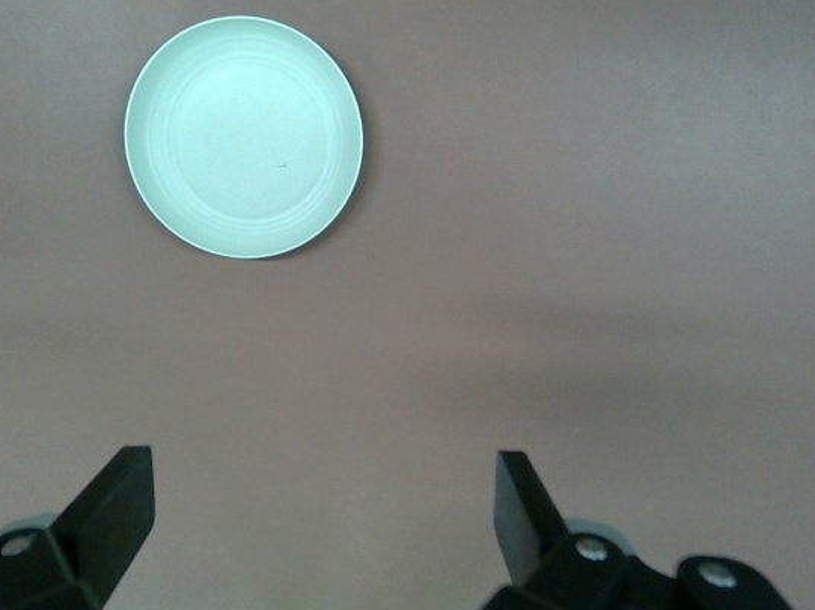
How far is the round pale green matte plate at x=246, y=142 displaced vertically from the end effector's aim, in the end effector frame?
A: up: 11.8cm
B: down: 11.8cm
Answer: A: up: 11.8cm
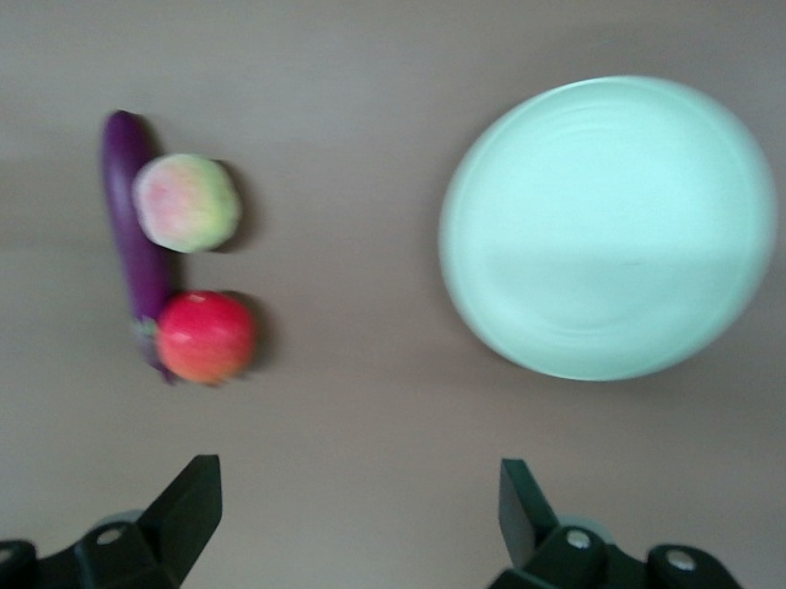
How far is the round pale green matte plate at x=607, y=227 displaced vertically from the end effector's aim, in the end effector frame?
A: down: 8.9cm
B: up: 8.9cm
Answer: B: up: 8.9cm
